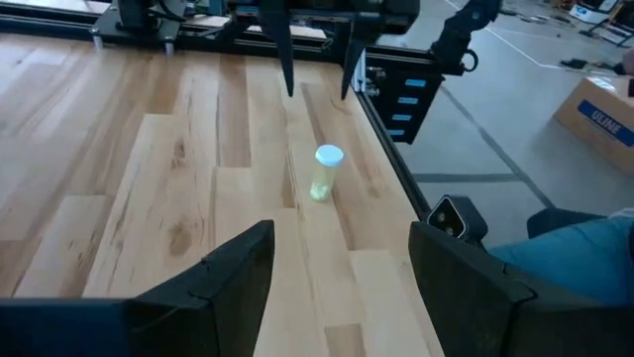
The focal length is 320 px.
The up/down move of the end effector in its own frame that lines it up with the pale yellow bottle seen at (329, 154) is 31 millimetres down.
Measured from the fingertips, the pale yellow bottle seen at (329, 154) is 227 millimetres away.
